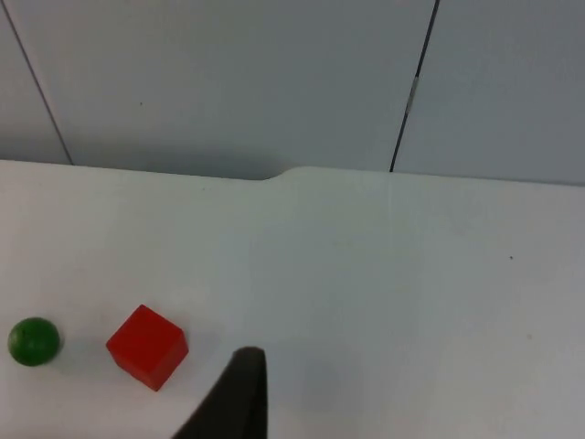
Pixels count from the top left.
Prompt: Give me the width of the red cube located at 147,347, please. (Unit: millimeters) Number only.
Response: 63

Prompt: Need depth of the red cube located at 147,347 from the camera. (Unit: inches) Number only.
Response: 19.1

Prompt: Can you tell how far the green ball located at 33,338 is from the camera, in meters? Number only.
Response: 0.498

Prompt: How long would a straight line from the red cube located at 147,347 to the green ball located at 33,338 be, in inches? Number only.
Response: 4.1

